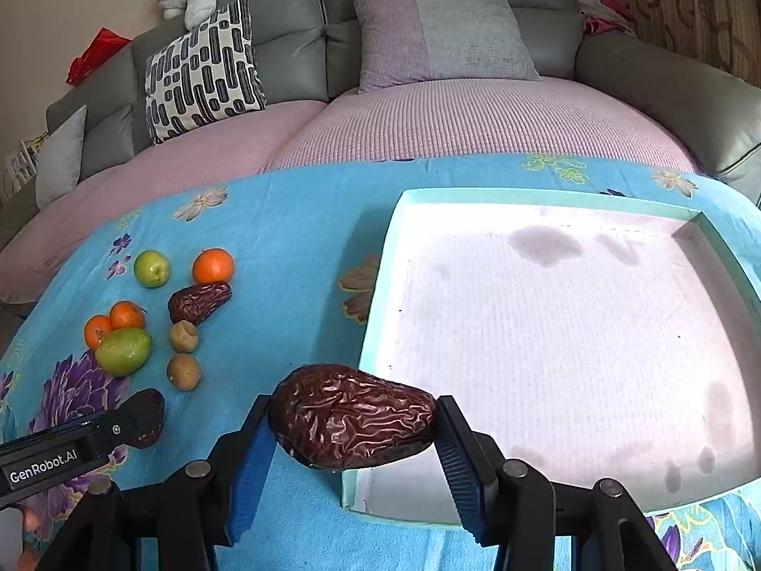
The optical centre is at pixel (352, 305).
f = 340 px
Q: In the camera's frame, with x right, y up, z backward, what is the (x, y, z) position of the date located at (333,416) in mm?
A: -5, -30, -99
